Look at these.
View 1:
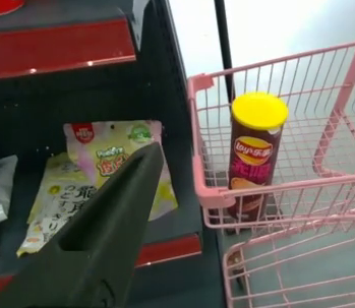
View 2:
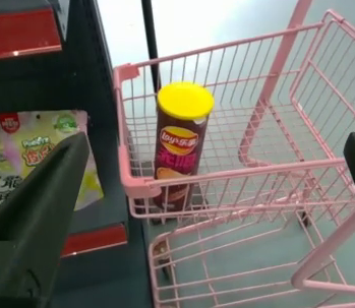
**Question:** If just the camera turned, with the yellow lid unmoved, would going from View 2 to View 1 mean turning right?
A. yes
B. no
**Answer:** B

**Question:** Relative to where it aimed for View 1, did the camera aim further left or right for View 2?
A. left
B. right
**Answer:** B

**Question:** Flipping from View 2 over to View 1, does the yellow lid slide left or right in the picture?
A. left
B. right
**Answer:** B

